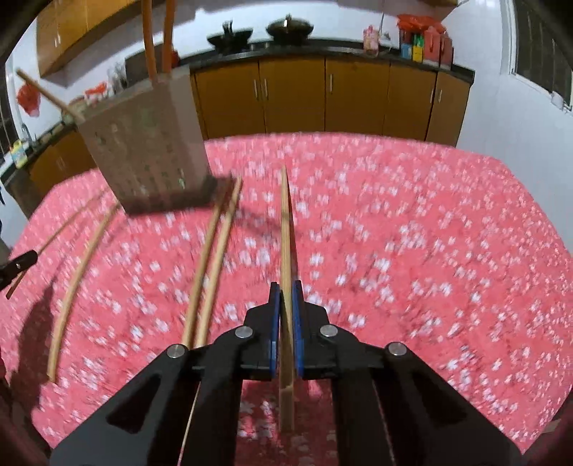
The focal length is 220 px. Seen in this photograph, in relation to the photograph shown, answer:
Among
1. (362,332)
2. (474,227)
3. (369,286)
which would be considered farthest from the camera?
(474,227)

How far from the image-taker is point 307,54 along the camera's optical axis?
947 millimetres

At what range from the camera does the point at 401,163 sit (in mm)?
283

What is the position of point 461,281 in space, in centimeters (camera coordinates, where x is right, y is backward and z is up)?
(15.8, -15.0, -4.4)

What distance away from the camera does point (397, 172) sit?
10.51 inches

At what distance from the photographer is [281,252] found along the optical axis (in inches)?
6.57

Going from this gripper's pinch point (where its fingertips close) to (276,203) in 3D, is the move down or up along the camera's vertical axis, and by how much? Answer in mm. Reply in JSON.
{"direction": "up", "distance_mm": 67}

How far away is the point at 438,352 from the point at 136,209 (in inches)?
13.59

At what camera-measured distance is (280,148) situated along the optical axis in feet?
1.032

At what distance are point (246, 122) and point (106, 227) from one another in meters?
1.236

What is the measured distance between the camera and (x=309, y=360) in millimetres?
65

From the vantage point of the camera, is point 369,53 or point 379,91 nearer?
point 369,53

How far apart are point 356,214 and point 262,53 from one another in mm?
1236

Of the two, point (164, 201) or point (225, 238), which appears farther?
point (164, 201)

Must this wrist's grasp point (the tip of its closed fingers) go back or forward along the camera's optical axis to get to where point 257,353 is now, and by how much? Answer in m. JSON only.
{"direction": "back", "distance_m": 0.060}

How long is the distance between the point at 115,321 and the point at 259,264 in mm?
146

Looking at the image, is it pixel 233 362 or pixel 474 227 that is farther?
pixel 474 227

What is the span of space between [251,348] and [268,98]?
1371 mm

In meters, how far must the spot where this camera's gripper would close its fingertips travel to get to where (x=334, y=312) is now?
0.043

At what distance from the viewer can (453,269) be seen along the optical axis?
0.159 metres

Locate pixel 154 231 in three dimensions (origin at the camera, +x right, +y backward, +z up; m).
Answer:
(-0.145, -0.214, 0.002)

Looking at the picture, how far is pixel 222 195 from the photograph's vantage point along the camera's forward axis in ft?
0.806

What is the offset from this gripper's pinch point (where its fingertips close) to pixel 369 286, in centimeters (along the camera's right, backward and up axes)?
(6.3, -3.0, -0.5)

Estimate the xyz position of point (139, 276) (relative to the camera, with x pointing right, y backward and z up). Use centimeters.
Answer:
(-13.9, -17.3, -4.2)

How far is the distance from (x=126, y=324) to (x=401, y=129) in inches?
67.09

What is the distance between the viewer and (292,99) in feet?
3.813

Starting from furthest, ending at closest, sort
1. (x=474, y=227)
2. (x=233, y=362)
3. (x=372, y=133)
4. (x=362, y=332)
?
1. (x=372, y=133)
2. (x=474, y=227)
3. (x=362, y=332)
4. (x=233, y=362)
